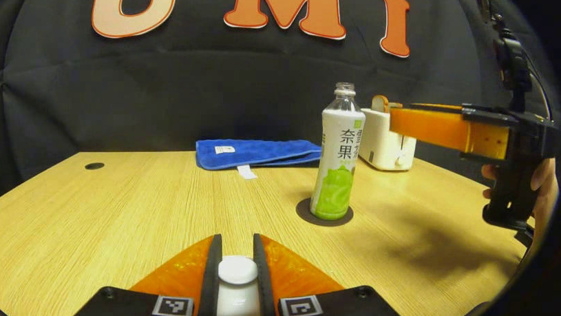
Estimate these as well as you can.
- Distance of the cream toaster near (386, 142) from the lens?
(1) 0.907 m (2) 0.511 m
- (2)
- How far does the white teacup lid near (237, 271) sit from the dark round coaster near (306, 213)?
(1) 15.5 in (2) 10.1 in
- (2)
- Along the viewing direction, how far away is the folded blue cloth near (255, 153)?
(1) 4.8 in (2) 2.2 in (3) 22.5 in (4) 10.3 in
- (3)
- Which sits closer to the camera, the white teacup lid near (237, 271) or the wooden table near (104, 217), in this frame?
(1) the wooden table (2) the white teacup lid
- (2)
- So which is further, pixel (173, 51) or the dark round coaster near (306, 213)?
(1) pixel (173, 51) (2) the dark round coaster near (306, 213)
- (1)
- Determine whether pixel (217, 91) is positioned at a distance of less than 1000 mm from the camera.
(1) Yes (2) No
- (1)
